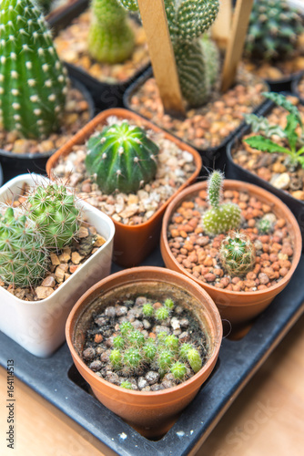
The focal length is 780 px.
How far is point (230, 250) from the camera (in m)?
0.34
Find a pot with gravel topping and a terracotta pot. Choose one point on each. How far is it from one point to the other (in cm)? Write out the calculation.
Pot with gravel topping: pixel (144, 334), depth ~ 33.8 cm
Terracotta pot: pixel (149, 401), depth ~ 30.9 cm
Offset in the image plane ~ 2.3 cm
Depth offset = 33.8 - 30.9 = 2.9 cm
Distance = sqrt(offset in the image plane**2 + depth offset**2) = sqrt(2.3**2 + 2.9**2) = 3.7 cm
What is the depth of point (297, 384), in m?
0.37
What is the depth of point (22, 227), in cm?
31.9
